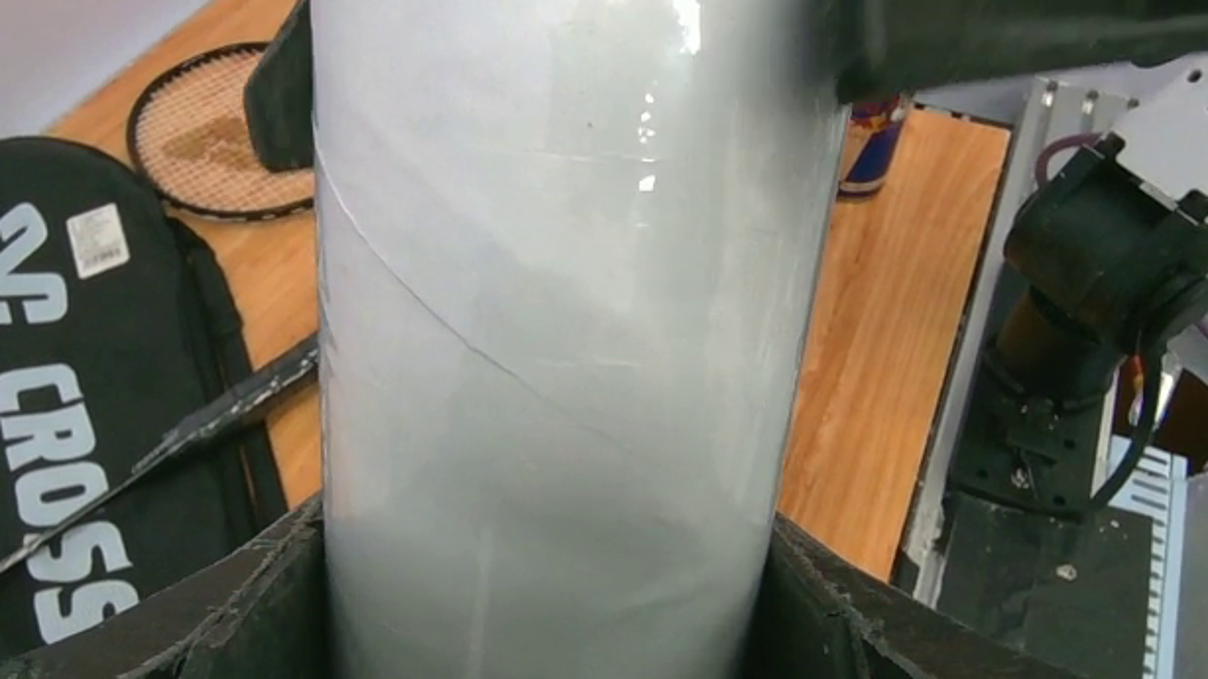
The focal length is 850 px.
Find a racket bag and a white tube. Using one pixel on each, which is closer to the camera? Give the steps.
Racket bag: at (30, 323), depth ≈ 55.5 cm
White tube: at (581, 126), depth ≈ 8.1 cm
Compare the depths: 8.1 < 55.5
Closer: white tube
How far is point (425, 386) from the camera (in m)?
0.093
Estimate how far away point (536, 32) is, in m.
0.078
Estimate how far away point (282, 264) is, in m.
0.588
